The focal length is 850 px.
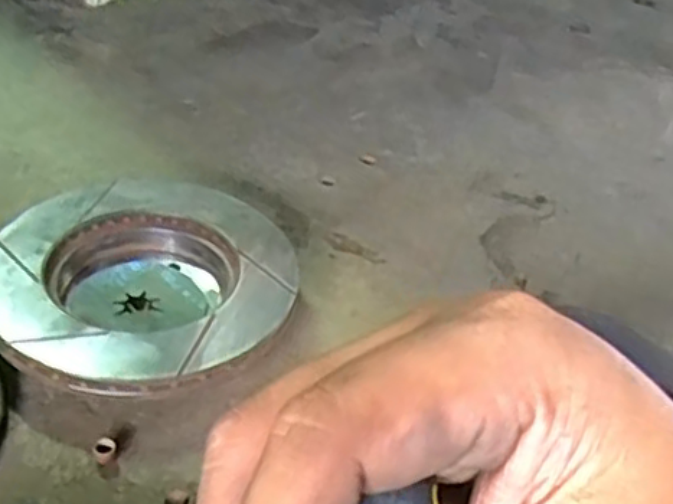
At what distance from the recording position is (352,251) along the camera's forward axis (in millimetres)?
832

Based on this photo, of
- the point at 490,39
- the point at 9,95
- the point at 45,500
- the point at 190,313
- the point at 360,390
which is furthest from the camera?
the point at 490,39

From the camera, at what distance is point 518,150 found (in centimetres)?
101.6

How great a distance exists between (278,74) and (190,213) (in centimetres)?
40.0

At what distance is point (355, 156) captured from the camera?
3.212ft

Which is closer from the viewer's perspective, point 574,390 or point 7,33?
point 574,390

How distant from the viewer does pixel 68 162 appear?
0.902 metres

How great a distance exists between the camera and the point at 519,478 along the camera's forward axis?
0.143 metres

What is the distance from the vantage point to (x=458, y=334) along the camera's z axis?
142 millimetres

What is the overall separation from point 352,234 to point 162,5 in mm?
592

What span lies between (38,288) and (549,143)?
2.131 feet

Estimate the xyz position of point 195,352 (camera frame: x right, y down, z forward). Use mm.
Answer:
(-105, 75, 632)

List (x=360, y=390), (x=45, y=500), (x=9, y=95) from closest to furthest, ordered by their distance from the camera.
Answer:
1. (x=360, y=390)
2. (x=45, y=500)
3. (x=9, y=95)

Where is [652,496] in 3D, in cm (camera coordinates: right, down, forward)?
(5.4, 4.2, 14.6)

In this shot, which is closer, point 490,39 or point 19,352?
point 19,352

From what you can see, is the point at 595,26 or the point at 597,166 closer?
the point at 597,166

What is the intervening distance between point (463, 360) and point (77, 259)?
0.658 meters

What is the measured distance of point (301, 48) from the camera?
3.927 feet

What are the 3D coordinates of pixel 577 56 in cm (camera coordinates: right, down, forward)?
(35.5, -28.8, 126.1)

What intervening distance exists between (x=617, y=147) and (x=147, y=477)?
2.378 ft

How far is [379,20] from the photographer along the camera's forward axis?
1.302 metres

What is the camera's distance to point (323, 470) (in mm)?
129

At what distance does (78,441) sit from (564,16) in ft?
3.531
